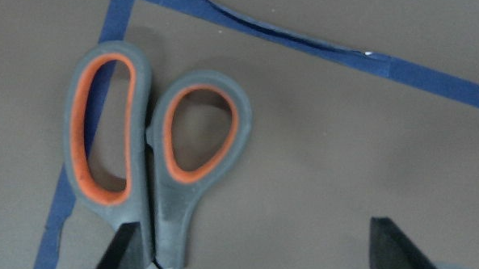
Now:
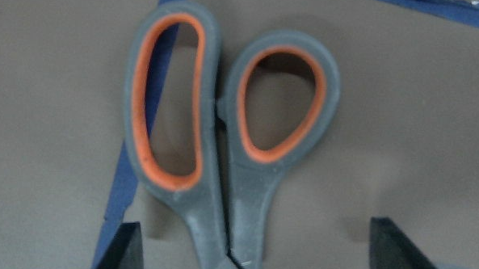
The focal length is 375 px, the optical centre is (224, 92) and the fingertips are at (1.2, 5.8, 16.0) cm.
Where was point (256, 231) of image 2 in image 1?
[177, 242]
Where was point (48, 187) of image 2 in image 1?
out of view
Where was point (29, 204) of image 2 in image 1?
out of view
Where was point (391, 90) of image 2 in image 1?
[297, 123]
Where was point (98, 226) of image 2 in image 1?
[40, 234]
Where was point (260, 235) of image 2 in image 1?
[181, 245]
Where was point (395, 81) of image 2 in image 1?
[300, 115]
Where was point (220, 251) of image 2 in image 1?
[146, 258]
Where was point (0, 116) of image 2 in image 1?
out of view
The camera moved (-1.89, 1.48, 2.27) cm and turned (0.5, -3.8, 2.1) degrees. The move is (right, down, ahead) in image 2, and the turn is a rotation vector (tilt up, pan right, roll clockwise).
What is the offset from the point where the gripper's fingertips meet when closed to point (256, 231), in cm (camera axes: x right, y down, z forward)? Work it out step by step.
In image 1: (177, 242)
Lens distortion: small
Without the rotation = (177, 242) rotated by (-0.5, 3.8, -2.1) degrees = (208, 246)
Parallax in x = 208 - 256 = -48 px
Pixels from centre = 208 - 224 = -16 px
Depth = (focal length * move right - pixels from centre * move ahead) / parallax = (375 * (-1.89) - (-16) * 2.27) / (-48) = (-708.75 - (-36.32)) / (-48) = -672.43 / (-48) = 14.0 cm
Right of the camera = (x - centre x) * depth / focal length = (256 - 224) * 14.0 / 375 = 1.2 cm
Down from the camera = (y - centre y) * depth / focal length = (231 - 92) * 14.0 / 375 = 5.2 cm
Offset = (right, down, depth) - fingertips = (1.2, 5.2, 14.0) - (1.2, 5.8, 16.0) = (0.0, -0.6, -2.0) cm
Between the fingers? yes
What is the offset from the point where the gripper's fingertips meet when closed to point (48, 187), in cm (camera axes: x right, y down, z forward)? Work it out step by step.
In image 1: out of view, so can't triangulate
Estimated depth: about 15.1 cm
Right of the camera = (x - centre x) * depth / focal length = (48 - 224) * 15.1 / 375 = -7.1 cm
Down from the camera = (y - centre y) * depth / focal length = (187 - 92) * 15.1 / 375 = 3.8 cm
Offset = (right, down, depth) - fingertips = (-7.1, 3.8, 15.1) - (1.2, 5.8, 16.0) = (-8.3, -2.0, -0.9) cm
Between the fingers? no
